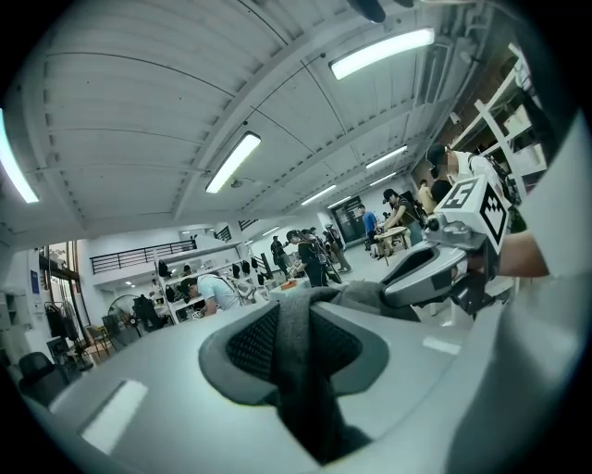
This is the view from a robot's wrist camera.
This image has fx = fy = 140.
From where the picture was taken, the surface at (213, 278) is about 1.34 metres away.
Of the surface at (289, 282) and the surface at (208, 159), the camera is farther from the surface at (289, 282).
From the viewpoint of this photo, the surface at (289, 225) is 4.88 metres away.
